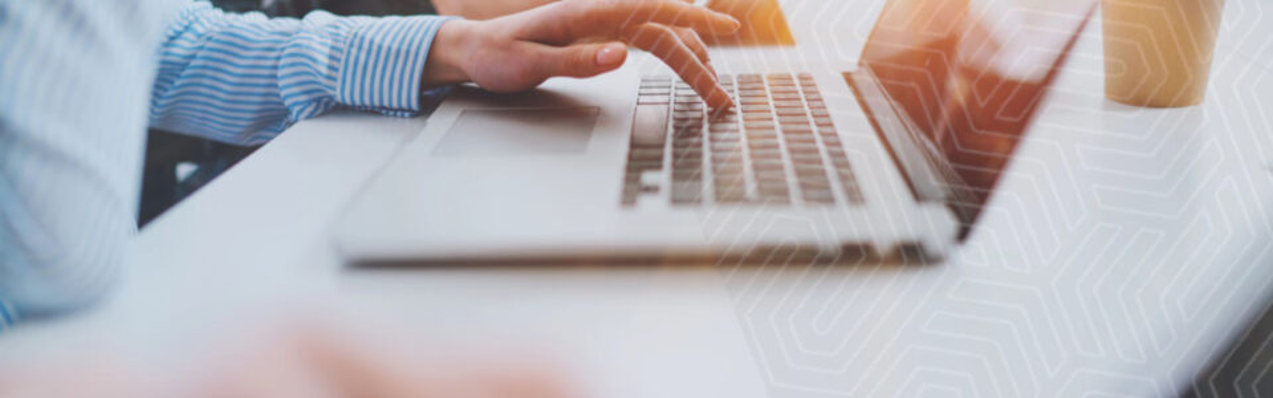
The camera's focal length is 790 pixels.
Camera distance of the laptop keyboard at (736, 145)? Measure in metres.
roughly 0.403 m
